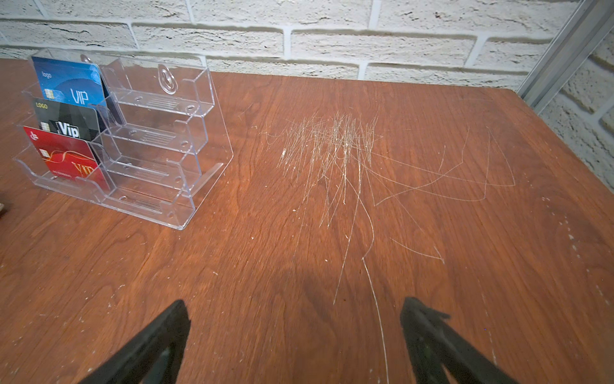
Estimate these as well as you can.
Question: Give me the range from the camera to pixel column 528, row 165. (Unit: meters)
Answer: 0.236 m or so.

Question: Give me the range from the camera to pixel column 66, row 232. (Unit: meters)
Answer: 0.201 m or so.

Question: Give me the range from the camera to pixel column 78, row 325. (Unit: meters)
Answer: 0.155 m or so.

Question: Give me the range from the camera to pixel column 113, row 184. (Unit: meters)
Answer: 0.227 m or so.

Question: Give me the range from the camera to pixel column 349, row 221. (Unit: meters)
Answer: 0.198 m or so.

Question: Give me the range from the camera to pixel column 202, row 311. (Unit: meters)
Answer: 0.157 m or so.

